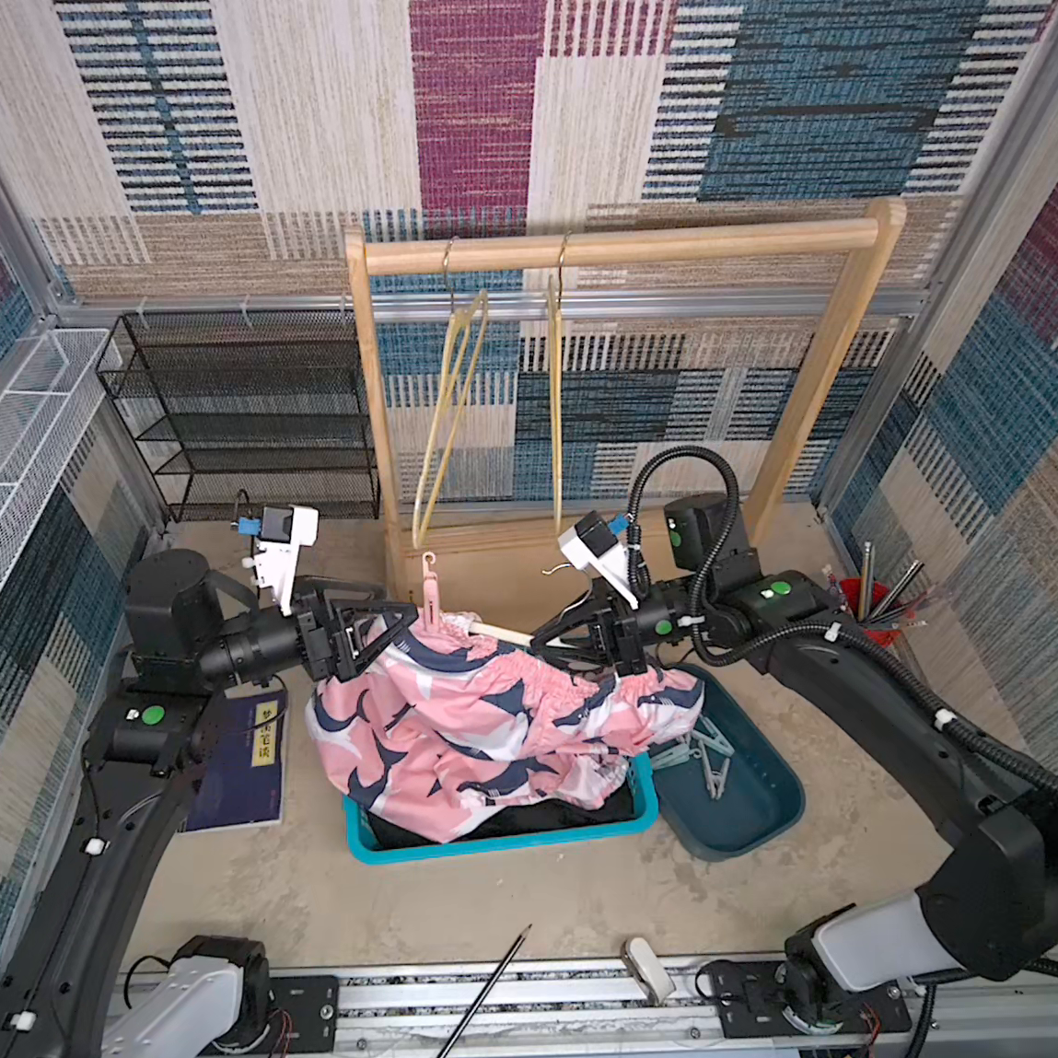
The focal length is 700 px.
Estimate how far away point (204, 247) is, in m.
0.898
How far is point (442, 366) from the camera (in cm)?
70.7
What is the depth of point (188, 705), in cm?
51.5
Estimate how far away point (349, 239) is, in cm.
63.7
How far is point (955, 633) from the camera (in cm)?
95.9
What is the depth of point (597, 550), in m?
0.639
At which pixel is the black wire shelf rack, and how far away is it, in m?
(238, 415), 1.116 m
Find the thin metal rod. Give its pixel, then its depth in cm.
(513, 952), 78.9 cm
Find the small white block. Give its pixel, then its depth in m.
(643, 967), 0.753 m
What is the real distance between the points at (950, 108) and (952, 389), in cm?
33.5
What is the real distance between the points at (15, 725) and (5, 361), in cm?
45.1
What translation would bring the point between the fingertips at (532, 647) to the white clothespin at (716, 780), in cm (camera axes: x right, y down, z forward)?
25.6, 19.2, 20.2
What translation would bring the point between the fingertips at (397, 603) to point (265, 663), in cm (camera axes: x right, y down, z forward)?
-10.3, 4.7, -6.6
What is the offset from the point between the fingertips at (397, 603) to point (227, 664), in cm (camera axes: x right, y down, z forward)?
-13.0, 4.6, -8.1
